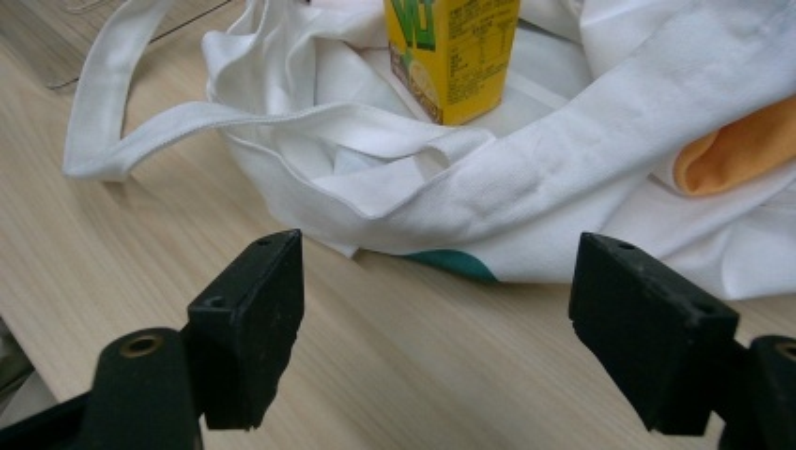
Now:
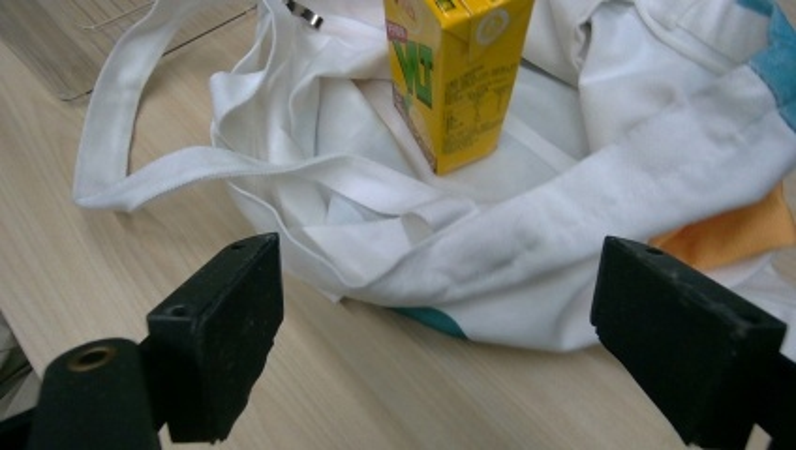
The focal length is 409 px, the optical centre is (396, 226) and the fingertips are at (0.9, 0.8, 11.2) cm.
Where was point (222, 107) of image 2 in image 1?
[217, 64]
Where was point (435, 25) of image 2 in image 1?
out of view
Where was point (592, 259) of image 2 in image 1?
[621, 177]
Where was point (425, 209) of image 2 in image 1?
[439, 140]
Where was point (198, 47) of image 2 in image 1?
[187, 34]
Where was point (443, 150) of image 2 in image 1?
[449, 99]
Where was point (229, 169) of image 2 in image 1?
[229, 118]
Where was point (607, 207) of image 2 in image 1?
[631, 119]
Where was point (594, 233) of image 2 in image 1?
[620, 148]
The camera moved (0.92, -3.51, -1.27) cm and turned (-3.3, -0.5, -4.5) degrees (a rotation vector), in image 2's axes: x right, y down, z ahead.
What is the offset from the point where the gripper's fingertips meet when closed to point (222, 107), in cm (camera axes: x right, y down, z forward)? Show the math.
Same point in image 1: (217, 64)
Lens distortion: small
Corrected for the turn = (217, 64) rotated by (3.3, 0.5, 4.5) degrees = (231, 23)
Disparity in y = 23 - 107 = -84 px
Pixels from centre = 23 - 226 = -203 px
Depth = (focal length · move down - pixels from centre · move ahead) / disparity = (409 · (-3.51) - (-203) · (-1.27)) / (-84) = (-1435.59 - 257.81) / (-84) = -1693.4 / (-84) = 20.2 cm
Right of the camera = (x - centre x) · depth / focal length = (222 - 396) · 20.2 / 409 = -8.6 cm
Down from the camera = (y - centre y) · depth / focal length = (107 - 226) · 20.2 / 409 = -5.9 cm
From the fingertips = (right, down, depth) - fingertips = (-8.6, -5.9, 20.2) - (0.9, 0.8, 11.2) = (-9.5, -6.7, 9.0) cm
Between the fingers? no
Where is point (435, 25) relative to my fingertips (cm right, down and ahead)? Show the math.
Same point in image 1: out of view, so can't triangulate
Depth ≈ 15.4 cm
Right of the camera = (x - centre x) · depth / focal length = (435 - 396) · 15.4 / 409 = 1.5 cm
Down from the camera = (y - centre y) · depth / focal length = (25 - 226) · 15.4 / 409 = -7.6 cm
From the fingertips = (right, down, depth) - fingertips = (1.5, -7.6, 15.4) - (0.9, 0.8, 11.2) = (0.6, -8.4, 4.2) cm
Between the fingers? no
